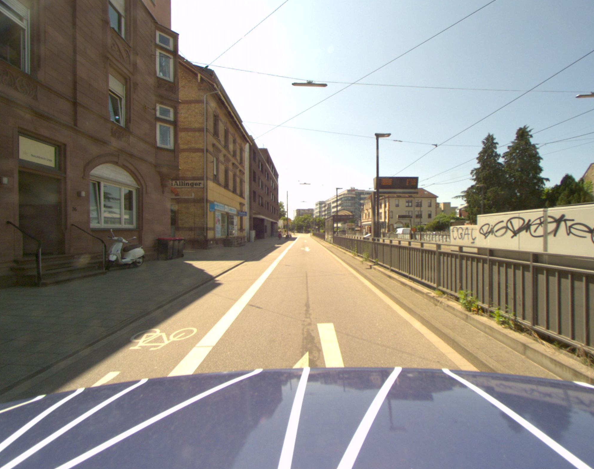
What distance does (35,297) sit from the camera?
21.1 ft

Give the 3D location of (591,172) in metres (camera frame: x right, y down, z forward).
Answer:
(48.01, -10.10, 42.07)

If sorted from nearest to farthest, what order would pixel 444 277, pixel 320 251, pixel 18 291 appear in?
pixel 444 277 → pixel 18 291 → pixel 320 251

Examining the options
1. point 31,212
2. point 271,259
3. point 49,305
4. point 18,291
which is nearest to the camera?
point 49,305

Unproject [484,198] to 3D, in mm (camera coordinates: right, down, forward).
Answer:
(27698, -5334, 38755)

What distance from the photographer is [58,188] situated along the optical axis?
27.1 ft

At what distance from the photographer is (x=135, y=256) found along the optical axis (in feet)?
33.3

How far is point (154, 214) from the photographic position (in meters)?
13.1

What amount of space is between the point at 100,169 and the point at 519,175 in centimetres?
4804

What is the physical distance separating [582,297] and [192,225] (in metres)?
21.0

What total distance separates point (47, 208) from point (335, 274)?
9.16 m

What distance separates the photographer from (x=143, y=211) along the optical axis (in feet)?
40.4

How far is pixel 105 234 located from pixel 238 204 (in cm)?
1974

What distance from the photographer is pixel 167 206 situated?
47.3ft

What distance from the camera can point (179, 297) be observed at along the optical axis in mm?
6886

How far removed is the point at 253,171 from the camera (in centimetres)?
3798

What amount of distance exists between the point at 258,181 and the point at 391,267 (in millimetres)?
35796

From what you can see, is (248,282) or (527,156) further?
(527,156)

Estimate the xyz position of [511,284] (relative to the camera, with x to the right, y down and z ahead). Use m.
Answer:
(2.56, 0.59, 3.12)

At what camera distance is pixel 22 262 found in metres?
7.50

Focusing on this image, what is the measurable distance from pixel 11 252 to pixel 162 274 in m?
3.89

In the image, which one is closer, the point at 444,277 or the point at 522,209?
the point at 444,277

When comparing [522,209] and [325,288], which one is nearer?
[325,288]
